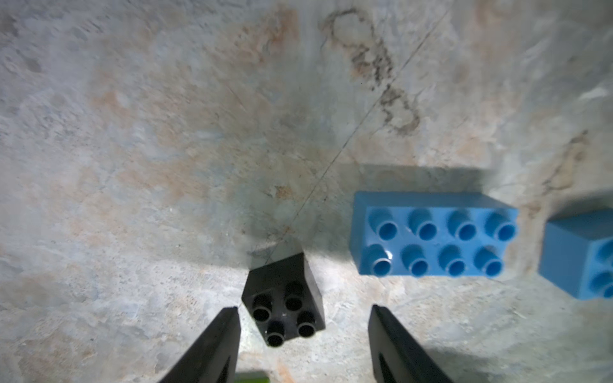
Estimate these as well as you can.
Q1. How far into the scene is the small black square brick at <283, 299>, counting from the camera (centimeters)? Format: JSON
A1. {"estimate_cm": 9.9}

Q2. How far is point <90, 26> from where the picture was taken (centimeters)? Format: JSON
A2. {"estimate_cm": 8.2}

Q3. Hey, which is nearer the camera, point <163, 72> or point <309, 261>? Format: JSON
A3. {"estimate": "point <163, 72>"}

Q4. Distance of point <321, 168> from the lens (centimeters)? Format: JSON
A4. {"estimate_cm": 10.1}

